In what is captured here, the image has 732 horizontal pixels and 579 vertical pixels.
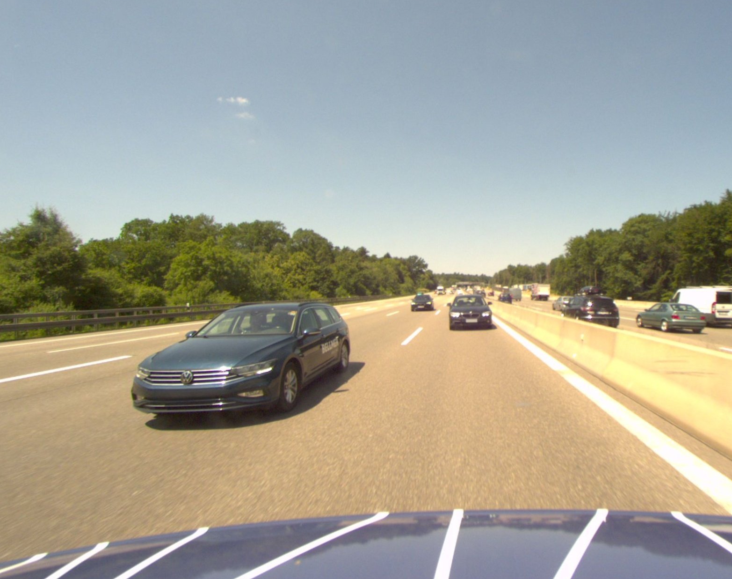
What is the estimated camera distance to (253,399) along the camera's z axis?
17.9 feet

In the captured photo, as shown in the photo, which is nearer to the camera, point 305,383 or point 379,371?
point 305,383

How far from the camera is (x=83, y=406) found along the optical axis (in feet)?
26.6

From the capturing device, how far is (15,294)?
96.5 ft

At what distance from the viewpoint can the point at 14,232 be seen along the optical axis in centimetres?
3158

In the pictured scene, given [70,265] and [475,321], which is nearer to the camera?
[475,321]

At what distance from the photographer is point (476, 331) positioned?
16.8m

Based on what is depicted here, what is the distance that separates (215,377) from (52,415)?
11.7ft

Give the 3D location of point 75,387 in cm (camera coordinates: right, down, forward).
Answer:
(-551, 196, 990)

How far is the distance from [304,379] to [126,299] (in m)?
32.2

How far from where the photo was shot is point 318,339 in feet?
22.7

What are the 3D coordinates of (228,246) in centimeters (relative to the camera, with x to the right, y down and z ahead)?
(-1490, -488, 5435)

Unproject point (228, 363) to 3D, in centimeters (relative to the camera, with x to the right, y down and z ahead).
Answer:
(-160, 93, 582)

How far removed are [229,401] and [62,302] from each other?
1171 inches

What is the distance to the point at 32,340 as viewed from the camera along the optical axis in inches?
881

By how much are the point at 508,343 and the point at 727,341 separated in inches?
384

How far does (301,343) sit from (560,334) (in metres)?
6.36

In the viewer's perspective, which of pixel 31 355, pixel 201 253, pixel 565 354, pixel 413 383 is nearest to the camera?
pixel 413 383

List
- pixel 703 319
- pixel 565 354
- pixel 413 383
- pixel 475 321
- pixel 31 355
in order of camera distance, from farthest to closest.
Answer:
pixel 475 321
pixel 31 355
pixel 703 319
pixel 565 354
pixel 413 383

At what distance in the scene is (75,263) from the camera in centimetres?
3259

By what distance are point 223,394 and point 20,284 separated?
30.0 meters

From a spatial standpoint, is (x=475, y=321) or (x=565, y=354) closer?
(x=565, y=354)

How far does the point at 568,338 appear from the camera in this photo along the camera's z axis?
8.80 meters
